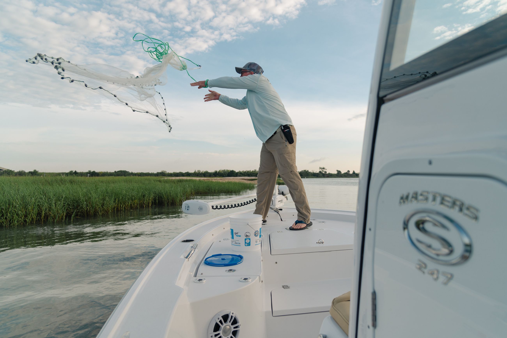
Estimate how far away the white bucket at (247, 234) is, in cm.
174.0
